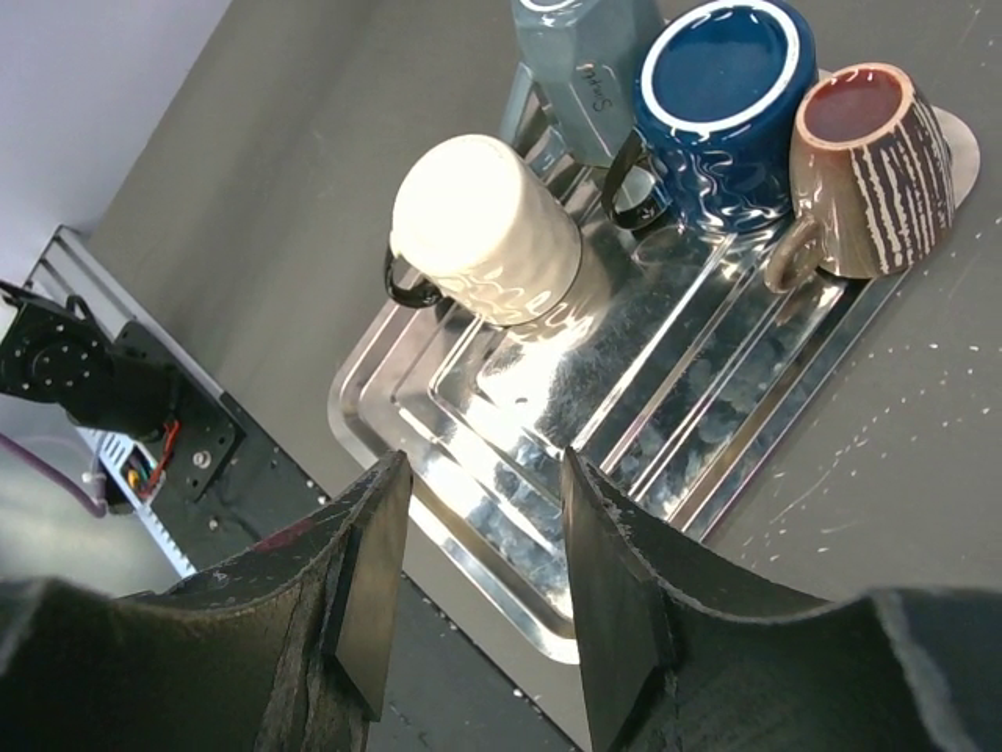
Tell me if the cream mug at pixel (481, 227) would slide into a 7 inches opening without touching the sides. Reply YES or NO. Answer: YES
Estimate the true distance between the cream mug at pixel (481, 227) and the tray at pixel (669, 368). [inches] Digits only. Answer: 5.2
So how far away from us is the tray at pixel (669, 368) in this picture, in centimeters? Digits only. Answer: 34.7
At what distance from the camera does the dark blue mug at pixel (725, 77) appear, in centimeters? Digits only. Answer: 28.1
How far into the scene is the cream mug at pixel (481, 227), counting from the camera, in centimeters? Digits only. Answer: 31.8
